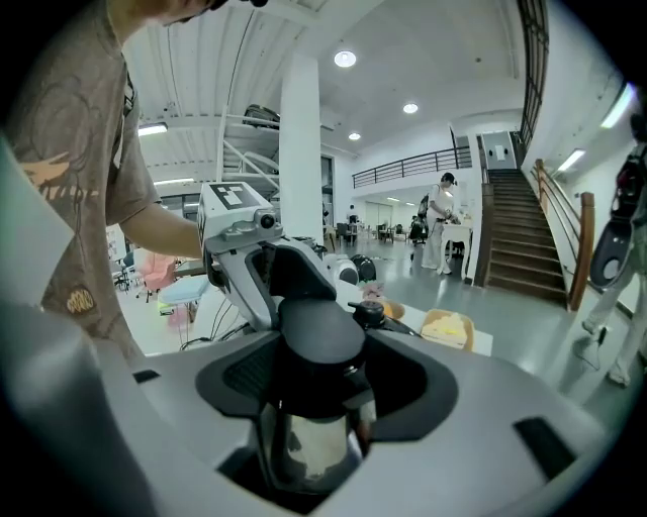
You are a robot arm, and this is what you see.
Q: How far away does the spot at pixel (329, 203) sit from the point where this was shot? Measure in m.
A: 6.715 m
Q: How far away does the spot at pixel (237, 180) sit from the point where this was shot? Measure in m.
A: 1.081 m
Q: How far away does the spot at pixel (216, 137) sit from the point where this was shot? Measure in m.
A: 2.180 m
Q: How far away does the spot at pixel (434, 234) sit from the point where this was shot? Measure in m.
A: 2.220 m
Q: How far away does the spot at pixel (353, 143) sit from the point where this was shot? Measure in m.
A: 6.257 m
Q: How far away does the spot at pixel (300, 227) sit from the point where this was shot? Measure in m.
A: 1.042 m
